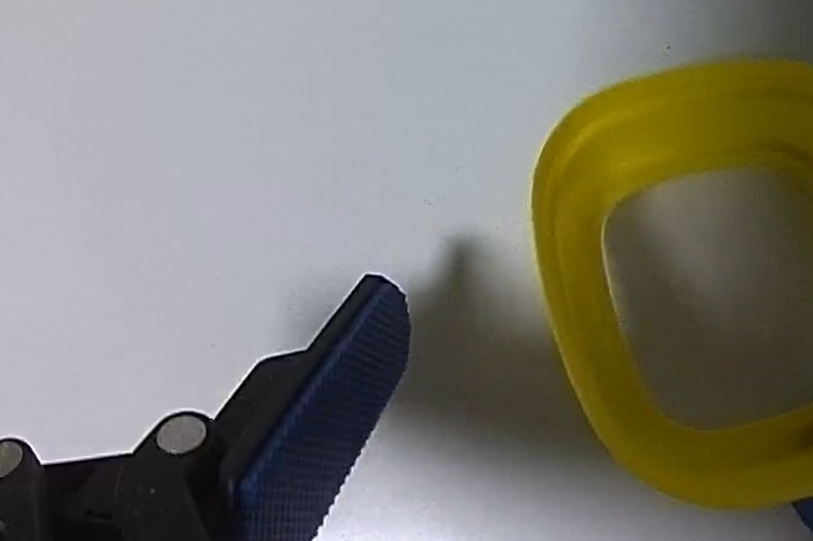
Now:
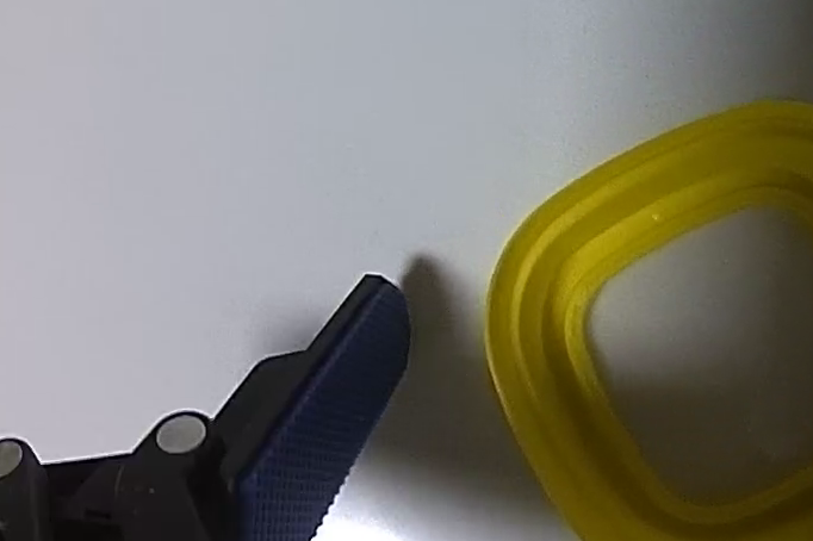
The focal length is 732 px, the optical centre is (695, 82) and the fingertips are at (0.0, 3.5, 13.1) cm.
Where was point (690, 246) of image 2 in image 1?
[680, 190]
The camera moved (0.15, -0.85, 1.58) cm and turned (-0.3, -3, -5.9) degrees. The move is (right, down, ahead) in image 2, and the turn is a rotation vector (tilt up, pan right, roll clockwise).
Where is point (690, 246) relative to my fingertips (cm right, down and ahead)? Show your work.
In image 1: (680, 190)
Lens distortion: small
With the camera's turn undone = (680, 190) rotated by (0.3, 3, 5.9) degrees = (707, 186)
Shift in y = 186 - 246 = -60 px
Pixels from centre = 186 - 82 = 104 px
Depth = (focal length × move down - pixels from centre × move ahead) / shift = (732 × (-0.85) - 104 × 1.58) / (-60) = (-622.2 - 164.32) / (-60) = -786.52 / (-60) = 13.1 cm
Right of the camera = (x - centre x) × depth / focal length = (690 - 695) × 13.1 / 732 = -0.1 cm
Down from the camera = (y - centre y) × depth / focal length = (246 - 82) × 13.1 / 732 = 2.9 cm
From the fingertips = (right, down, depth) - fingertips = (-0.1, 2.9, 13.1) - (0.0, 3.5, 13.1) = (-0.1, -0.6, 0.0) cm
Between the fingers? yes
